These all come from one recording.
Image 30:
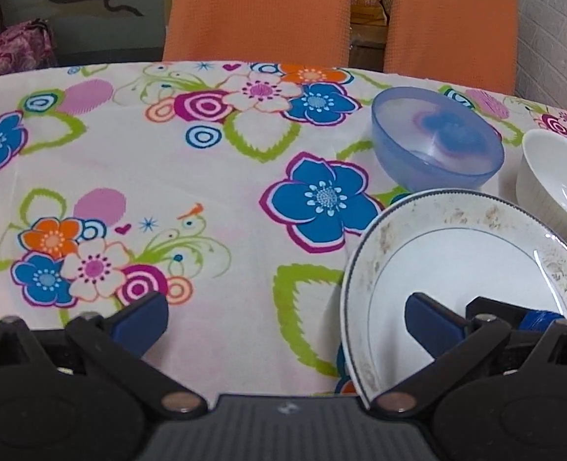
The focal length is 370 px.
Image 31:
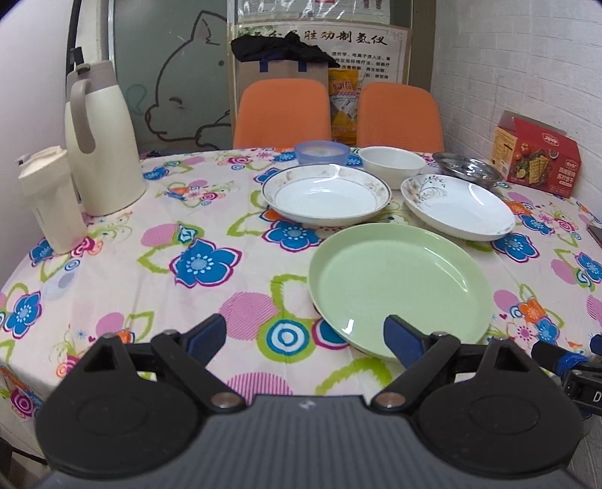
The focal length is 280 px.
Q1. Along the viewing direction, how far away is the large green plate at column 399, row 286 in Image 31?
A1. 266 mm or so.

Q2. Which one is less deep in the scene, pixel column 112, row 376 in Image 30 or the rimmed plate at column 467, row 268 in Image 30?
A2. It looks like pixel column 112, row 376 in Image 30 is nearer.

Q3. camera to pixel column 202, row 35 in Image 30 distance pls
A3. I'd say 658 mm.

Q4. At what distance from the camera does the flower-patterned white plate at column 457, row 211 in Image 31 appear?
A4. Close to 394 mm.

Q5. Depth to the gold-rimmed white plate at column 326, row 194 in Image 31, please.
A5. Around 418 mm.

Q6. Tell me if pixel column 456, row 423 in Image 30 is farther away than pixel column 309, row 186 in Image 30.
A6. Nope

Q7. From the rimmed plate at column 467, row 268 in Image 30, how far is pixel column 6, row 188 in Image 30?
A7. It comes to 315 mm.

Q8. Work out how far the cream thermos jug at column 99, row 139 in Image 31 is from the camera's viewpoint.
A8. Around 311 mm.

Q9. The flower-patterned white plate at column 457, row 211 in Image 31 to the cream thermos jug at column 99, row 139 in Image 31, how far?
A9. It comes to 568 mm.

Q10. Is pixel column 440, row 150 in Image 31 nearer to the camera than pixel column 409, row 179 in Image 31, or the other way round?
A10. Pixel column 409, row 179 in Image 31 is nearer.

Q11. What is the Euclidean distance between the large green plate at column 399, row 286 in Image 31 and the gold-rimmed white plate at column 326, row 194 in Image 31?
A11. approx 204 mm

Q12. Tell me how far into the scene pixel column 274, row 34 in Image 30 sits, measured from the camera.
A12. Depth: 662 mm.

